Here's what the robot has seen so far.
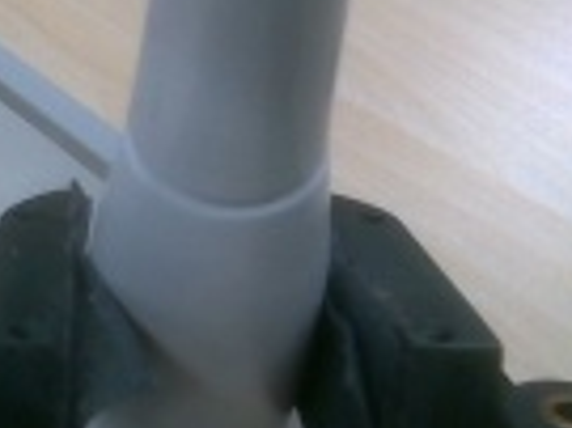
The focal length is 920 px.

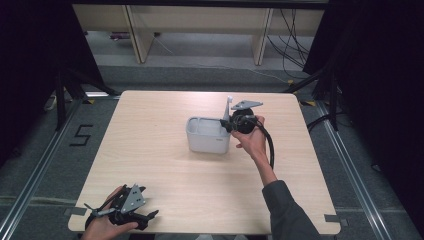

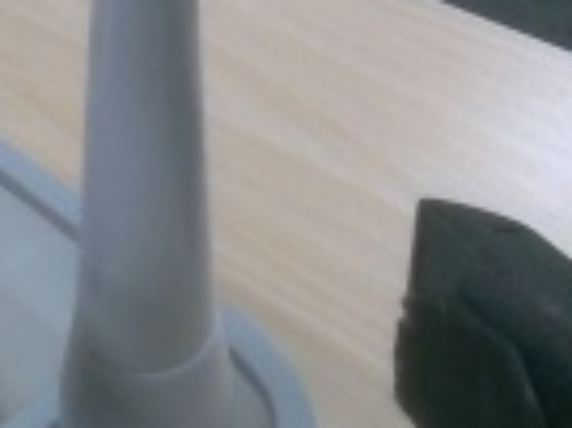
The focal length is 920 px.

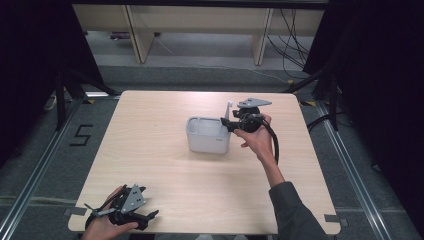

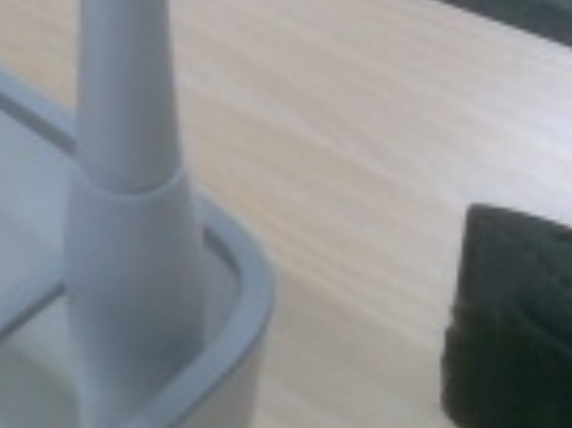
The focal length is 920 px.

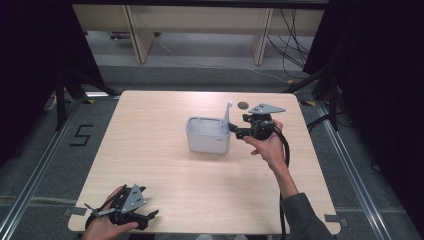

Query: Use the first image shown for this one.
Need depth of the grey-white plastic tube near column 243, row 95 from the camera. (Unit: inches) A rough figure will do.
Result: ~3 inches
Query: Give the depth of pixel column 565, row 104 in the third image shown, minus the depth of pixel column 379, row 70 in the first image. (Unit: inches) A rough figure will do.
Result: 2 inches
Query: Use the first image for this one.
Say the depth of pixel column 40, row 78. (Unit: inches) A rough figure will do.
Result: ~6 inches
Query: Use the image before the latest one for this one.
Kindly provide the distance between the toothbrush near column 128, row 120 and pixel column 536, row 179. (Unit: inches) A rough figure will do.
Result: ~10 inches
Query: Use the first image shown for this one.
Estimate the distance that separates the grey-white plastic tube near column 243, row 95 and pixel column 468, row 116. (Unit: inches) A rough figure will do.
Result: ~10 inches
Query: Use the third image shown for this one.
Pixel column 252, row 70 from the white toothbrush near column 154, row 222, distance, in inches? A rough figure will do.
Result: ~11 inches
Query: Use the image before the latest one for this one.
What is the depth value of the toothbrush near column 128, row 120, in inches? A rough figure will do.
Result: ~5 inches
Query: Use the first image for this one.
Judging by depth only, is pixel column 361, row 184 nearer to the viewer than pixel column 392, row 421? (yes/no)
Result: no
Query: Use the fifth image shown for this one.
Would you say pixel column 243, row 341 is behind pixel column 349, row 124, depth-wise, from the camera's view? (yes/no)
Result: no
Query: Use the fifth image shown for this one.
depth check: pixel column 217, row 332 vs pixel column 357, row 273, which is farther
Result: pixel column 357, row 273
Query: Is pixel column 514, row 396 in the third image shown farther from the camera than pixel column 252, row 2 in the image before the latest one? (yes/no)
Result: no
